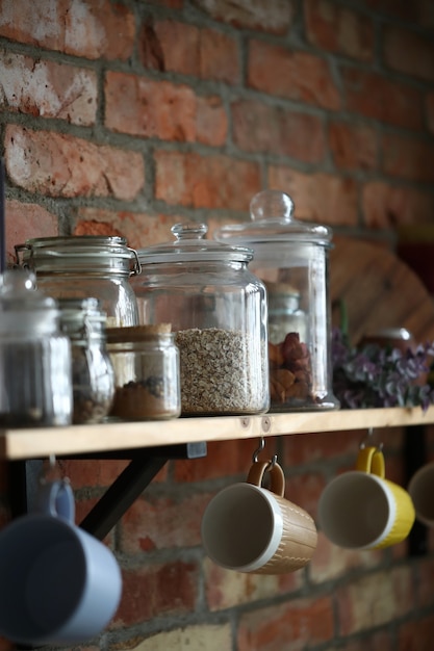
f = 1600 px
Estimate how far from the lens the glass jar lid located at (79, 255) is. Give it in m. Number only.
1.56
width check, the jar of ground coffee located at (145, 372) vs 0.03 m: is it wider
Yes.
The jar of ground coffee located at (145, 372) — real length, in m? Number only.
0.09
Longest dimension, the glass jar lid located at (79, 255) vs the clear glass canister located at (291, 298): which is greater?
clear glass canister
